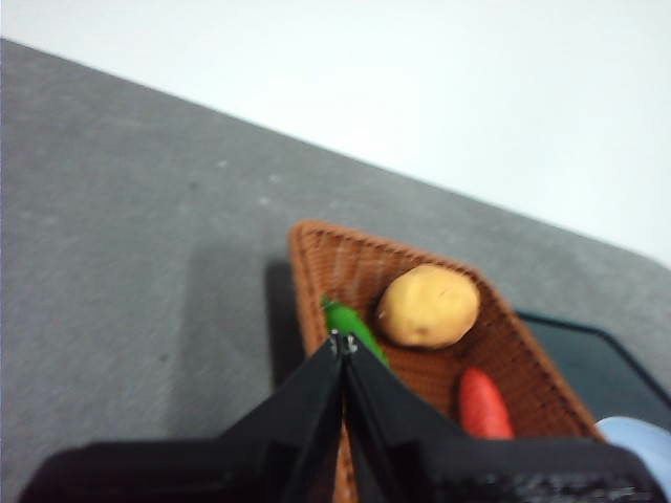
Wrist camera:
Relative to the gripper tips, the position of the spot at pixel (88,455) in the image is lower.
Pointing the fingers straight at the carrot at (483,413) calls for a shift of 9.0 cm right and 13.3 cm down.
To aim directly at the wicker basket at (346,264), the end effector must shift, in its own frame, down.
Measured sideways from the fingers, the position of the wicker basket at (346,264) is 0.3 cm right.
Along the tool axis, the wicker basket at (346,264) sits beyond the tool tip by 25.7 cm.
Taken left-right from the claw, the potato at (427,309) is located 6.2 cm right.
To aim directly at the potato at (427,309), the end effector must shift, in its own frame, down.
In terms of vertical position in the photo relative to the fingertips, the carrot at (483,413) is further down.
